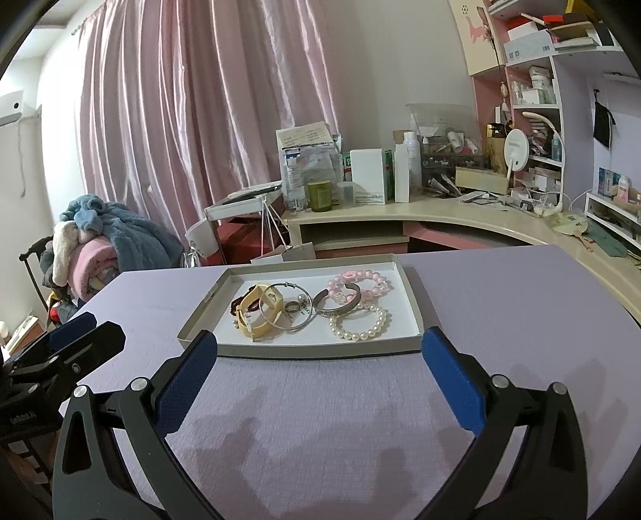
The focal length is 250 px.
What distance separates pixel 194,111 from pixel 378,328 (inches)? It comes to 46 inches.
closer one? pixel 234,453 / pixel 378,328 Looks like pixel 234,453.
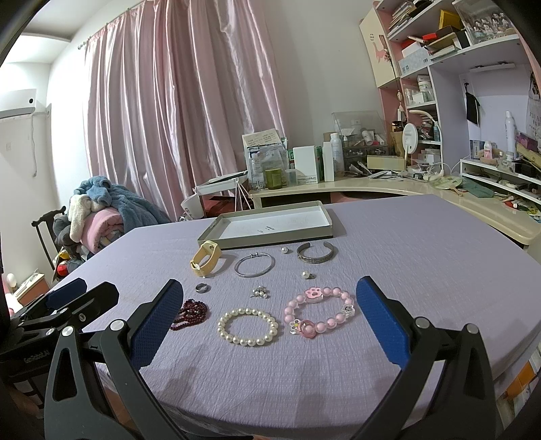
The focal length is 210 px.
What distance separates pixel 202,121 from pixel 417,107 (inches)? It comes to 51 inches.
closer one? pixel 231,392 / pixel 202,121 Looks like pixel 231,392.
